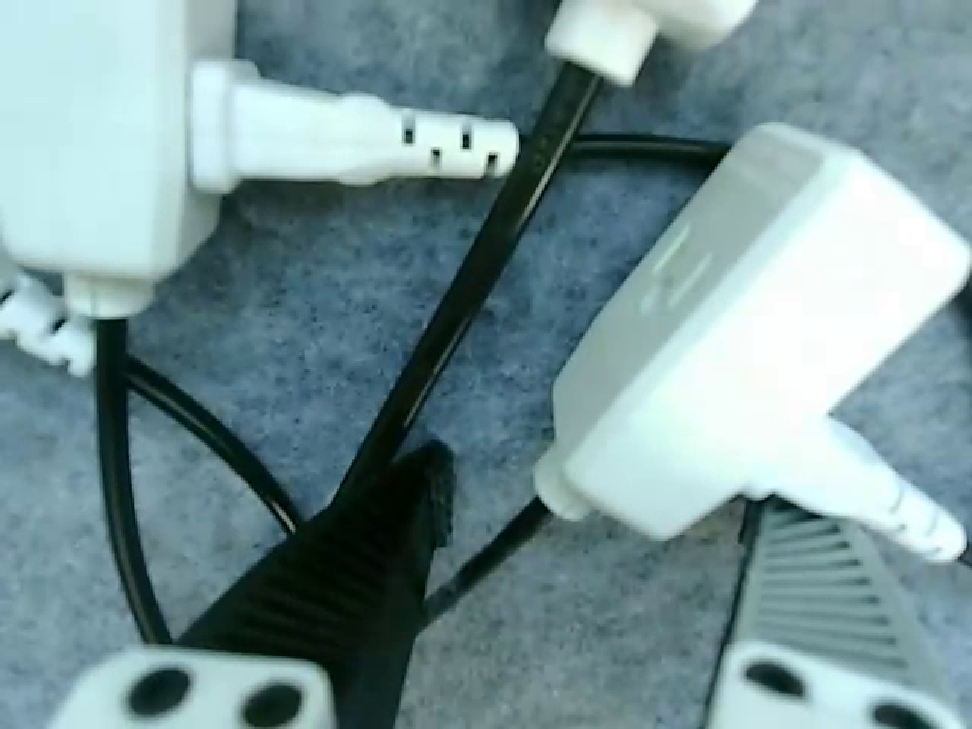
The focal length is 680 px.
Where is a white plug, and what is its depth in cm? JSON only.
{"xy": [801, 265], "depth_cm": 6.9}
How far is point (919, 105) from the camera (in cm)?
8.7
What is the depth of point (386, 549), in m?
0.097
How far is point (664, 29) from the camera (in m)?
0.073
